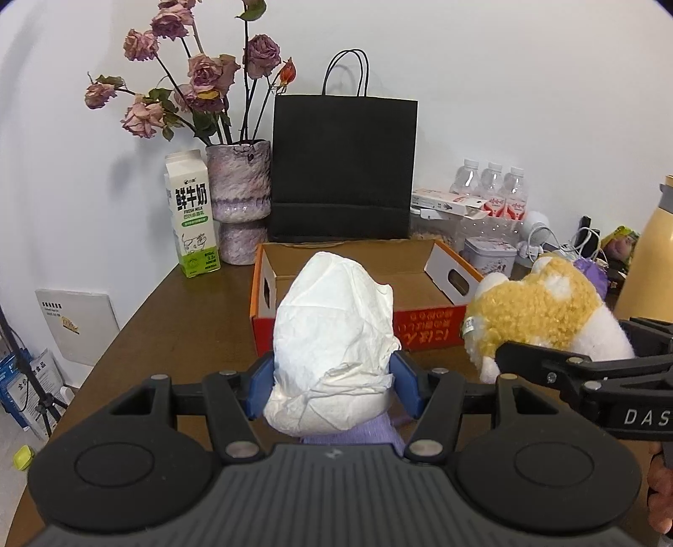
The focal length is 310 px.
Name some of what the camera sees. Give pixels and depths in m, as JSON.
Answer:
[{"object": "desk", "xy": [177, 333], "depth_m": 0.406}, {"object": "open cardboard box", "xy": [421, 333], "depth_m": 0.373}]

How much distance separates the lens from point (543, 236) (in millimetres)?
620

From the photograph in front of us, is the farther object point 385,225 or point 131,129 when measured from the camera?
point 385,225

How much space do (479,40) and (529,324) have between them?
68.1 cm

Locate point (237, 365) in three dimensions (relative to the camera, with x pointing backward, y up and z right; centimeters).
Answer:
(-35.9, -10.3, -11.8)

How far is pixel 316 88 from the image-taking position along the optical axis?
55.1cm

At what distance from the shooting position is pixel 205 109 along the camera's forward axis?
1.341ft

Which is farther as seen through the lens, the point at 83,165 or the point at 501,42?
the point at 83,165

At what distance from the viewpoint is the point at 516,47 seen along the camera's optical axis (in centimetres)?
47.9

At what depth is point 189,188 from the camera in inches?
19.28

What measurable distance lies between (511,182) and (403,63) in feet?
1.168

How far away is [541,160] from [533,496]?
0.803 m

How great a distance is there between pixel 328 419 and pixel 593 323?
157mm

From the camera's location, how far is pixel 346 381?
5.03 inches

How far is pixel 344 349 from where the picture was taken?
13.9cm

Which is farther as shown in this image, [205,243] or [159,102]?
[205,243]

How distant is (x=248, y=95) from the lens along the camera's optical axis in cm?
43.4

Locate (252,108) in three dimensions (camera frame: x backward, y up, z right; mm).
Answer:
(-560, 352, -170)
